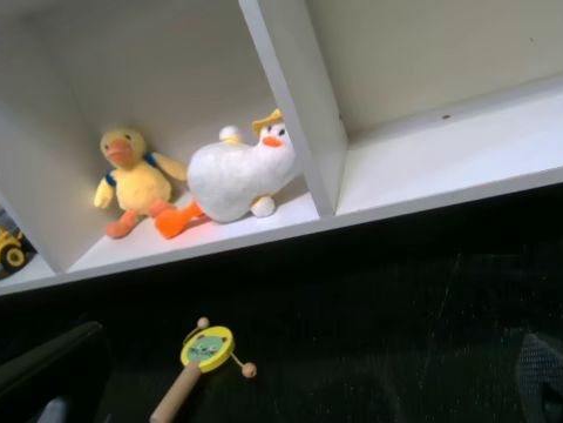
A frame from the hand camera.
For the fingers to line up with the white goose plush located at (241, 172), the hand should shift 5.1 centimeters to the left.
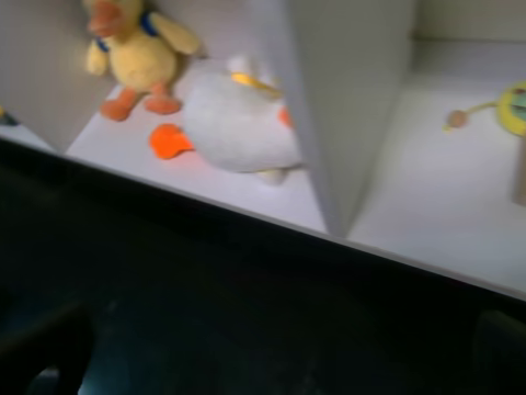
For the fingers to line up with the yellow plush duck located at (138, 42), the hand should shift 12.7 centimeters to the left.
